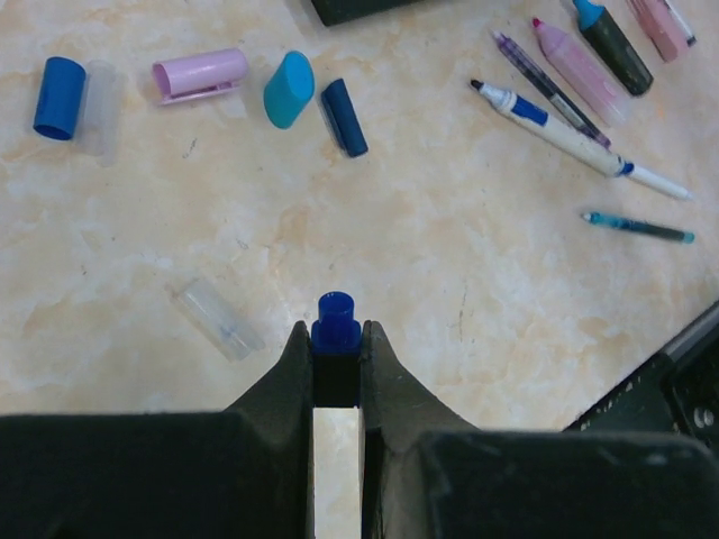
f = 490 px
1. The spot at pixel x=398, y=108 is further than the spot at pixel x=294, y=258 by how much? Answer in centimetres. A rough figure will do.
The extra depth of the spot at pixel x=398, y=108 over the spot at pixel x=294, y=258 is 4 centimeters.
2. Compute the depth of the spot at pixel x=342, y=79 in camera coordinates. Answer in centimetres. A rough figure will do.
In this image, the depth of the spot at pixel x=342, y=79 is roughly 26 centimeters.
3. Tell me the distance between the spot at pixel x=342, y=79 and the spot at pixel x=318, y=139. Answer in centimetres. A rough figure will do.
The segment joining the spot at pixel x=342, y=79 and the spot at pixel x=318, y=139 has a length of 3 centimeters.
4. Guess how far the spot at pixel x=267, y=420 is from the lens. Answer in centimetres. A rough figure will do.
Seen from the camera, the spot at pixel x=267, y=420 lies at a depth of 8 centimeters.
5. Which is the far one, the spot at pixel x=318, y=139 or the spot at pixel x=121, y=195?
Given the spot at pixel x=318, y=139 and the spot at pixel x=121, y=195, the farther one from the lens is the spot at pixel x=318, y=139.
